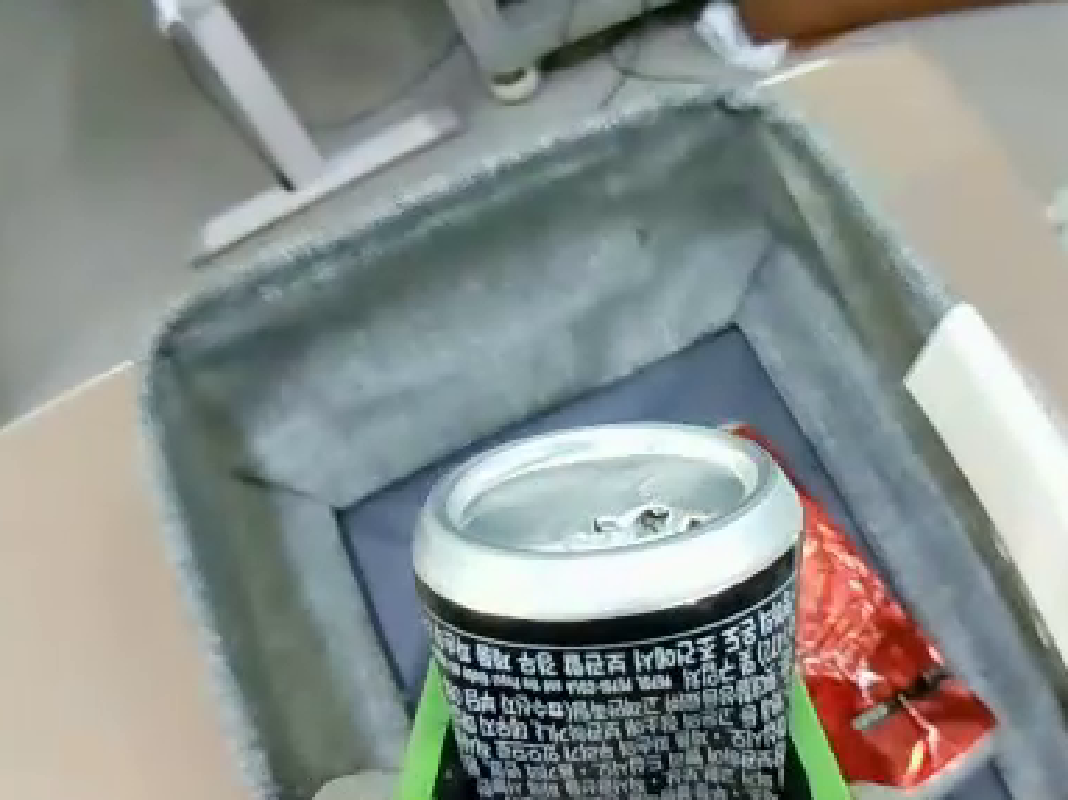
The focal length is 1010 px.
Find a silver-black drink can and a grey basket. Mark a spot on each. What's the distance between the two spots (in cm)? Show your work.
Silver-black drink can: pixel (609, 567), depth ≈ 11.0 cm
Grey basket: pixel (539, 282), depth ≈ 34.5 cm
Offset across the image ≈ 7.8 cm
Depth offset = 34.5 − 11.0 = 23.5 cm
Total distance = √(offset across the image² + depth offset²) = √(7.8² + 23.5²) = 24.8 cm
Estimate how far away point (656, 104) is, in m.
0.303
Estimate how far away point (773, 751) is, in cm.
11.7
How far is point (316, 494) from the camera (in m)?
0.356
